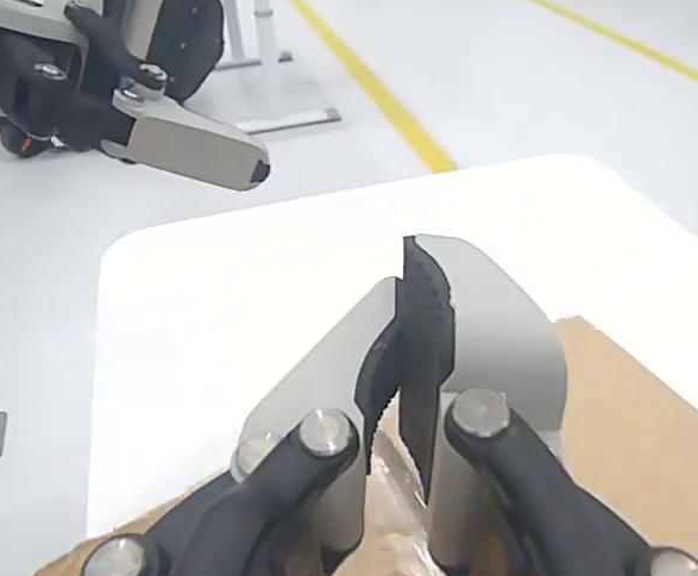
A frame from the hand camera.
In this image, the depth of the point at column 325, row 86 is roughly 239 centimetres.
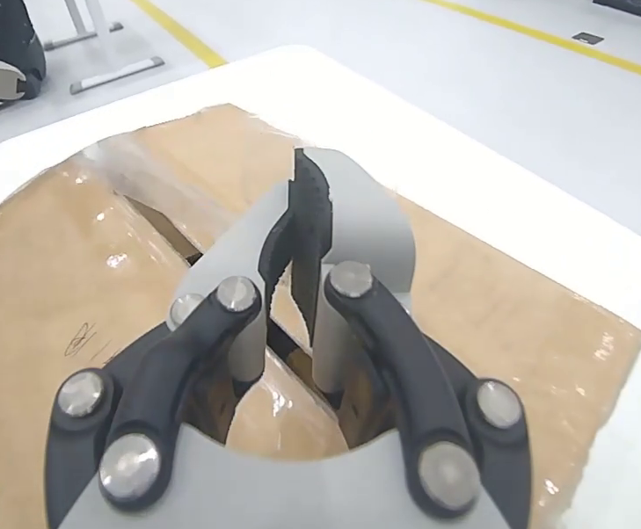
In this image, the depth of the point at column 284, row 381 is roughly 18 centimetres.
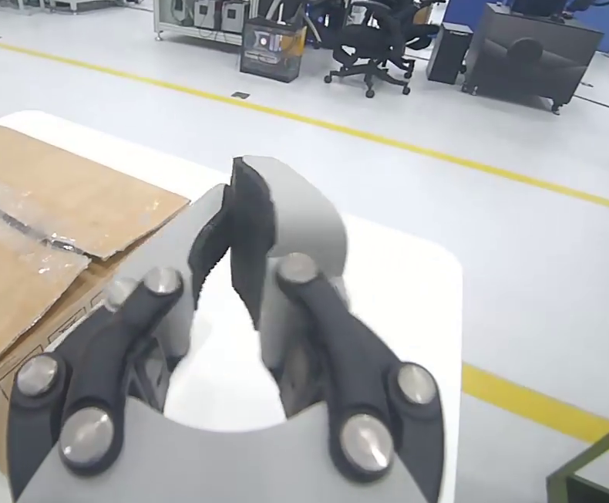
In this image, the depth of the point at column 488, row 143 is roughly 257 centimetres.
